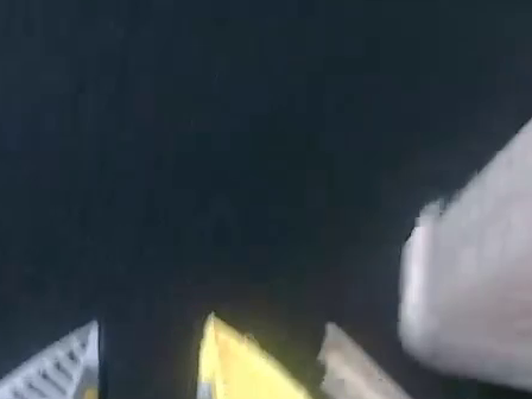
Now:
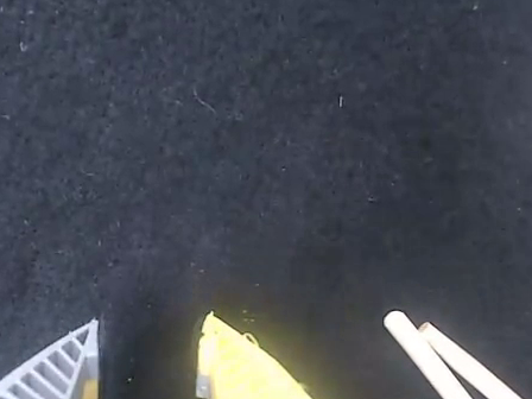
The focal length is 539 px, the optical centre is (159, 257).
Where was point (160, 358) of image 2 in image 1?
out of view
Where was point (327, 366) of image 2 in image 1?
out of view
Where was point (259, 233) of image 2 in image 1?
hidden
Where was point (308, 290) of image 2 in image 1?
out of view
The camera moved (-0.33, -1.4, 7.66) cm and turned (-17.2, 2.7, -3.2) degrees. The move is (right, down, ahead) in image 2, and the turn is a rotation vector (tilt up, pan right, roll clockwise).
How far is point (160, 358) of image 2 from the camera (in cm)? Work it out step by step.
Match in image 1: out of view, so can't triangulate
Depth by eye: about 13.7 cm
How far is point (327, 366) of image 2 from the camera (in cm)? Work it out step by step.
Match in image 1: out of view, so can't triangulate
Depth by eye: about 13.9 cm
